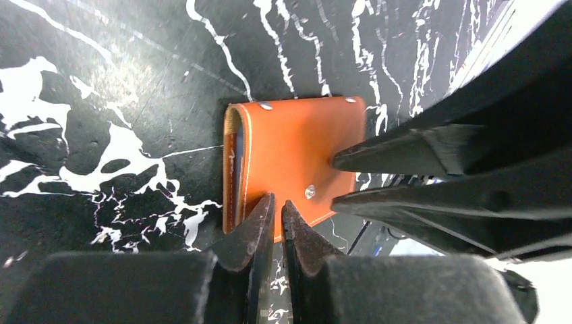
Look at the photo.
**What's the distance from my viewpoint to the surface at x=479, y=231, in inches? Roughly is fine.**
About 5 in.

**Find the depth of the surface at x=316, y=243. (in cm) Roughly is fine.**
About 8 cm.

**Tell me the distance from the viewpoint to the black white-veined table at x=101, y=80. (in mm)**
About 95 mm.

